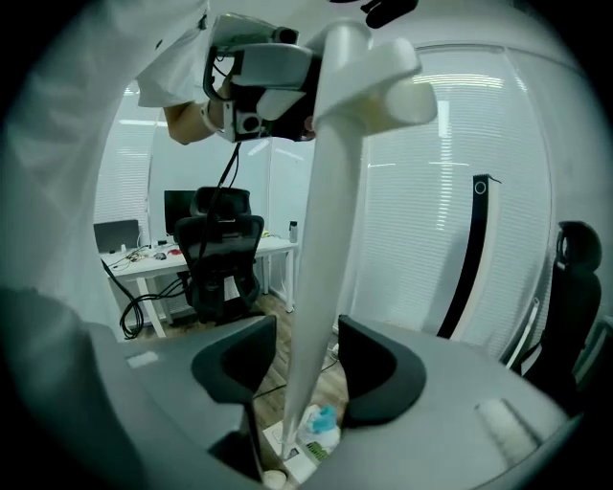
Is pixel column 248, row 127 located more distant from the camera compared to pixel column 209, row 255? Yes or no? no
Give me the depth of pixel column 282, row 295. 1731mm
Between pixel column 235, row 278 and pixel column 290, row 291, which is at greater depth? pixel column 290, row 291
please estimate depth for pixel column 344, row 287 1128mm
